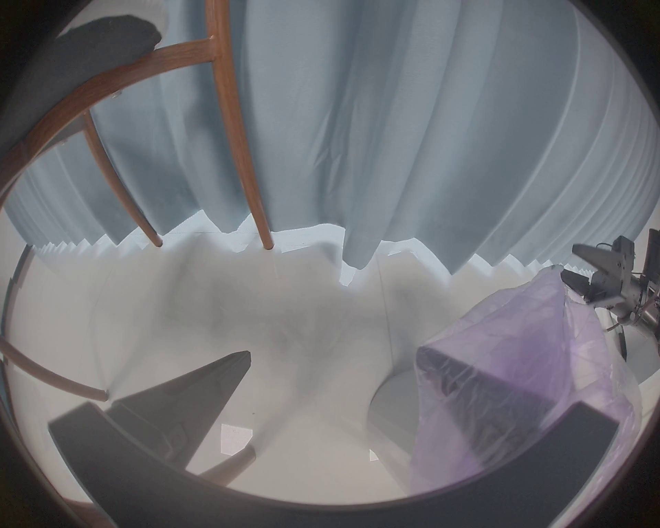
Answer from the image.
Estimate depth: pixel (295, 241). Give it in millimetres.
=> Around 429 millimetres.
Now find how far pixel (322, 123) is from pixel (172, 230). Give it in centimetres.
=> ~49.9 centimetres
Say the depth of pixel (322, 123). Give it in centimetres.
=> Roughly 22.5 centimetres.
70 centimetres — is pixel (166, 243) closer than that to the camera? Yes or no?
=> Yes.
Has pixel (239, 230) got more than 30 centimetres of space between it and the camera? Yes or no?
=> Yes.
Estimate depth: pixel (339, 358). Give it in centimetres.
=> 29.6 centimetres from the camera.
